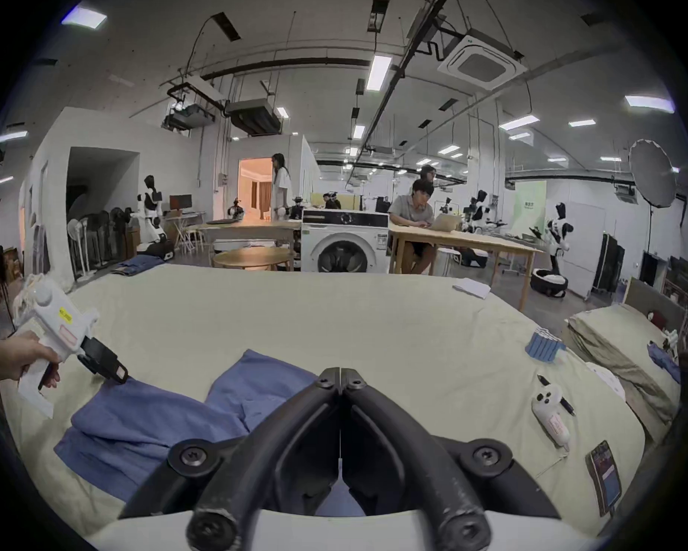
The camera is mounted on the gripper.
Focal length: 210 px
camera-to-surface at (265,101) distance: 3.7 m
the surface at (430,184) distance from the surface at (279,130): 5.4 m
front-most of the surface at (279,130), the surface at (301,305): the surface at (301,305)
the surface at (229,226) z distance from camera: 1.4 m
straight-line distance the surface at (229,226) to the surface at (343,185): 7.2 m
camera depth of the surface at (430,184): 2.0 m
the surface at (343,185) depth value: 7.8 m
